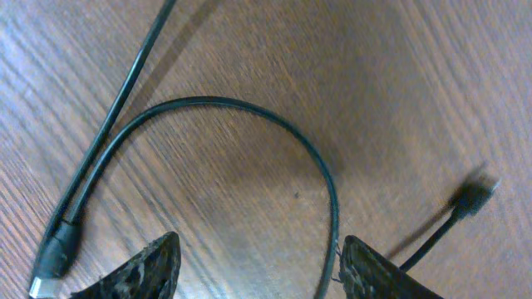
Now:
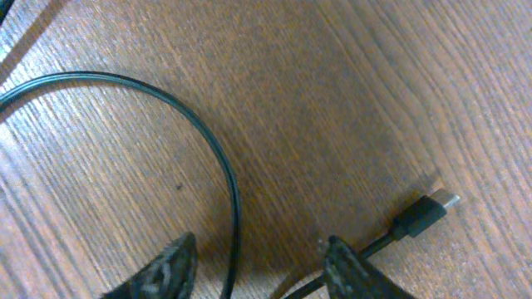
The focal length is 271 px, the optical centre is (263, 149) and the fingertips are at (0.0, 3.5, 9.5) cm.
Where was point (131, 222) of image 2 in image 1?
[259, 225]
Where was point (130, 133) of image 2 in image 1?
[256, 151]
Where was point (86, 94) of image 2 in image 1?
[217, 116]
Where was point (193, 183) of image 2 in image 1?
[308, 192]
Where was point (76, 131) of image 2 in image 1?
[209, 150]
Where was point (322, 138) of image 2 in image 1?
[406, 152]
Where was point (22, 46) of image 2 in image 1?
[159, 73]
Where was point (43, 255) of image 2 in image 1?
[190, 255]
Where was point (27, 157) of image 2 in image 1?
[169, 173]
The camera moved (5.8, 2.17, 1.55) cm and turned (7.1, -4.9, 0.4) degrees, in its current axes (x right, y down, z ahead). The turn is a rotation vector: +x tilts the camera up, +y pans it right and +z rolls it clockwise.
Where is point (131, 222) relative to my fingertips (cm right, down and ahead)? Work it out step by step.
In image 1: (259, 225)
Lens distortion: small
Corrected for the turn = (259, 225) rotated by (-7.1, 4.9, -0.4) degrees = (283, 263)
Shift in x = 283 - 131 = 152 px
Pixels from centre = 283 - 263 = 20 px
Depth = (focal length × move right - pixels from centre × move ahead) / shift = (271 × 5.8 - 20 × 1.55) / 152 = (1571.8 - 31) / 152 = 1540.8 / 152 = 10.1 cm
Right of the camera = (x - centre x) × depth / focal length = (131 - 263) × 10.1 / 271 = -4.9 cm
Down from the camera = (y - centre y) × depth / focal length = (222 - 149) × 10.1 / 271 = 2.7 cm
Offset = (right, down, depth) - fingertips = (-4.9, 2.7, 10.1) - (0.0, 3.5, 9.5) = (-4.9, -0.8, 0.6) cm
Would closing now pinch that exact spot? maybe
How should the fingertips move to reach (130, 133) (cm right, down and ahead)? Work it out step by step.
In image 1: (256, 151)
Lens distortion: small
Corrected for the turn = (256, 151) rotated by (-7.1, 4.9, -0.4) degrees = (279, 185)
Shift in x = 279 - 130 = 149 px
Pixels from centre = 279 - 263 = 16 px
Depth = (focal length × move right - pixels from centre × move ahead) / shift = (271 × 5.8 - 16 × 1.55) / 149 = (1571.8 - 24.8) / 149 = 1547 / 149 = 10.4 cm
Right of the camera = (x - centre x) × depth / focal length = (130 - 263) × 10.4 / 271 = -5.1 cm
Down from the camera = (y - centre y) × depth / focal length = (133 - 149) × 10.4 / 271 = -0.6 cm
Offset = (right, down, depth) - fingertips = (-5.1, -0.6, 10.4) - (0.0, 3.5, 9.5) = (-5.1, -4.1, 0.9) cm
Would closing now pinch that exact spot? no
